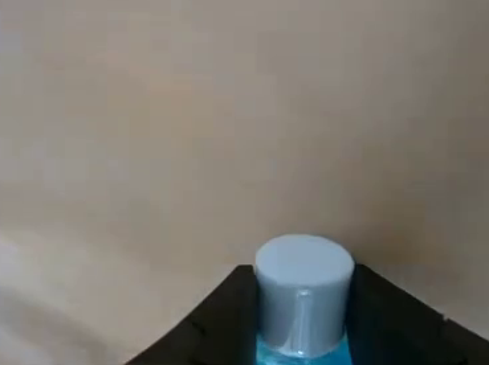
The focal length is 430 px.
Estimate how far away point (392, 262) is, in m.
0.111
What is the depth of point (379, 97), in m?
0.101
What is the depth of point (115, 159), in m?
0.141
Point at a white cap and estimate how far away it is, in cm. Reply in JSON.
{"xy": [304, 263], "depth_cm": 9.5}
